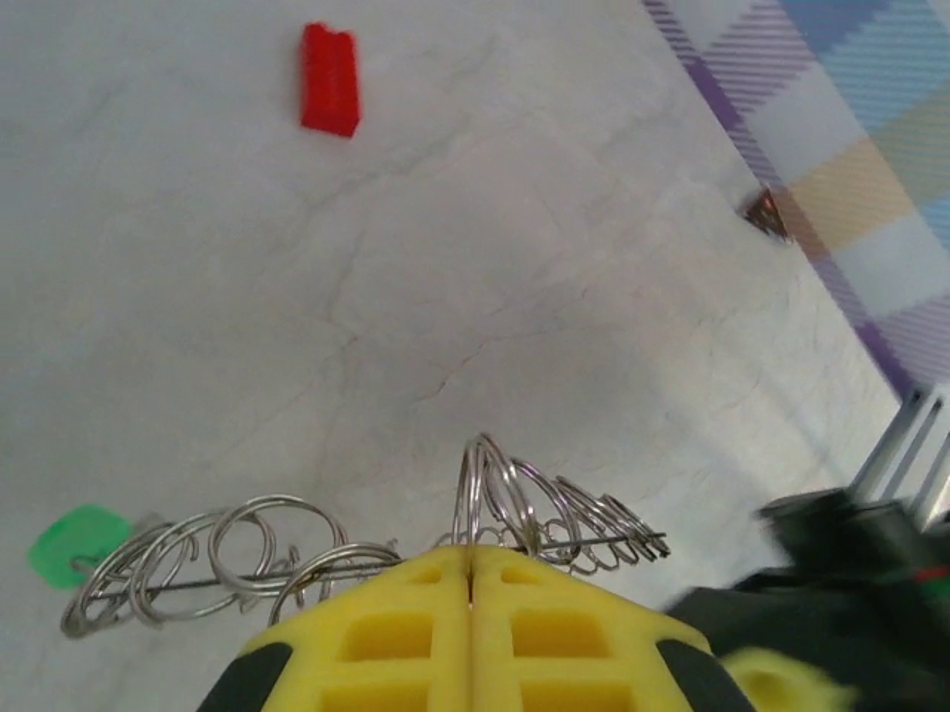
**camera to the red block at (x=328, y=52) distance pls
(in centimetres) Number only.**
34.0

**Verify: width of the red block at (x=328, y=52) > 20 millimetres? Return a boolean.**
True

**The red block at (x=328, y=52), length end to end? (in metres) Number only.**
0.063

